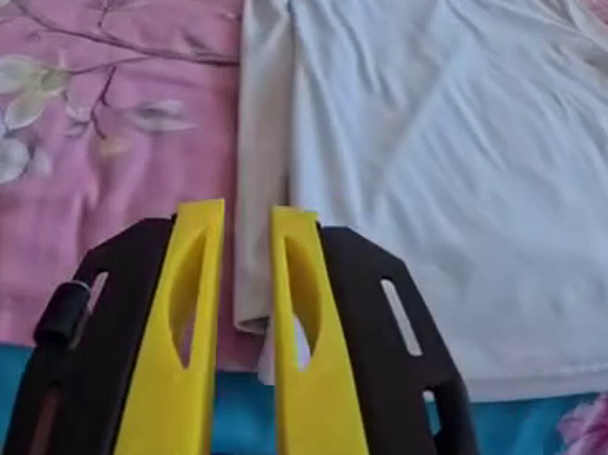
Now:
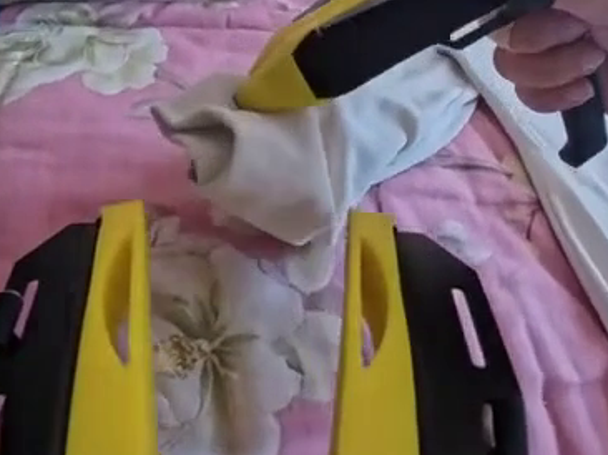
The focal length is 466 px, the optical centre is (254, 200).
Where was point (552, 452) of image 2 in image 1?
hidden
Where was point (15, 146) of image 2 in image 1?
out of view
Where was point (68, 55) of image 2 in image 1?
out of view
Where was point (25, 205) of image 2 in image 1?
out of view
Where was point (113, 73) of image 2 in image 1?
out of view
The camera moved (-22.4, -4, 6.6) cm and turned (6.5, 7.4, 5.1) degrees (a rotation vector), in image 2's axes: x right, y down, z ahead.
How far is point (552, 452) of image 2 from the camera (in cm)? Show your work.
In image 1: hidden, so can't triangulate
Estimated depth ≈ 17.4 cm
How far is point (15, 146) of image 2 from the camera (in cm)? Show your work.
In image 1: out of view, so can't triangulate
Estimated depth ≈ 22.0 cm
